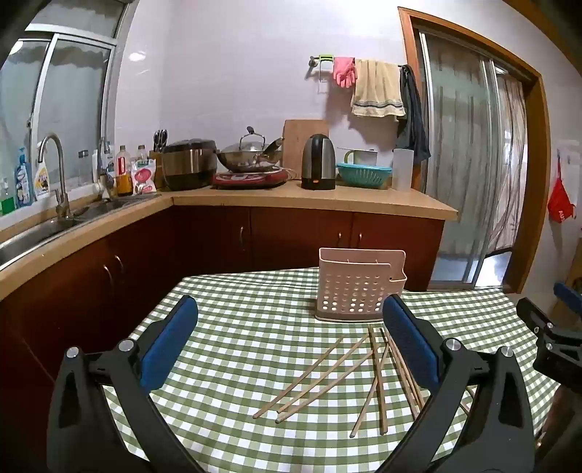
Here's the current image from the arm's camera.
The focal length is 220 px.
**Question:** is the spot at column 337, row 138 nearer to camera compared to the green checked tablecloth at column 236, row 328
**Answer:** no

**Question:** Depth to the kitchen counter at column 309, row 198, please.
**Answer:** 73.9 centimeters

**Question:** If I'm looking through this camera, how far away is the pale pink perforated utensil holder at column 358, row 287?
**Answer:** 41.1 centimeters

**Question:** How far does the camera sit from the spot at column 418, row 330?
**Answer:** 7.6 centimeters

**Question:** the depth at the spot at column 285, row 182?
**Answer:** 109.2 centimeters

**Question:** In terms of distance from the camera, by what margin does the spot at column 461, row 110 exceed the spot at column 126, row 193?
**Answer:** 20.8 centimeters

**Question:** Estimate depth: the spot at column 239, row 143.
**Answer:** 88.6 centimeters

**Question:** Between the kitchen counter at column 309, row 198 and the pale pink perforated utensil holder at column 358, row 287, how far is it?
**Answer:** 40.1 centimeters

